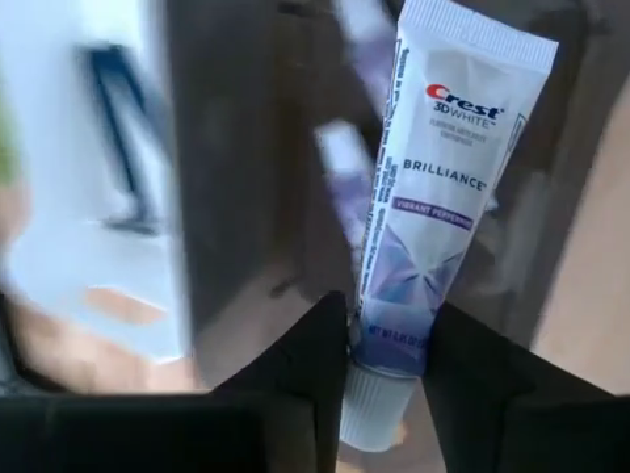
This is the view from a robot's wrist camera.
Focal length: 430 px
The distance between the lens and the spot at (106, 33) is 25.2 centimetres.
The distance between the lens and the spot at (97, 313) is 24.2 centimetres.
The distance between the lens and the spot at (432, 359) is 8.6 centimetres.
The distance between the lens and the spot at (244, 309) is 22.6 centimetres.
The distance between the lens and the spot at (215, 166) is 18.2 centimetres.
